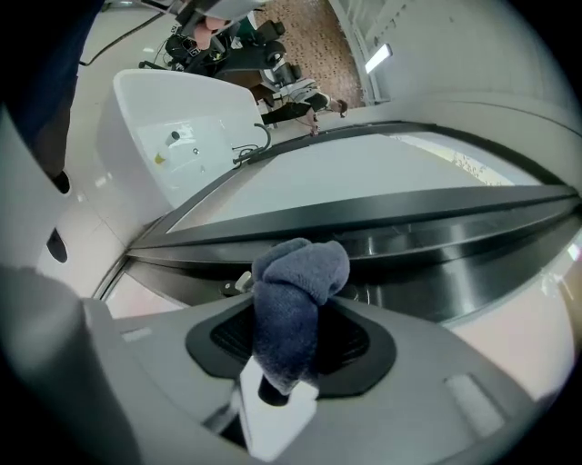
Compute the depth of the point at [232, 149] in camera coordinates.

Roughly 1266 mm.

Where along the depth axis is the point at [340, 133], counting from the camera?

1346 mm.

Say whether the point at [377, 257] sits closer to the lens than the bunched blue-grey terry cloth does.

Nope

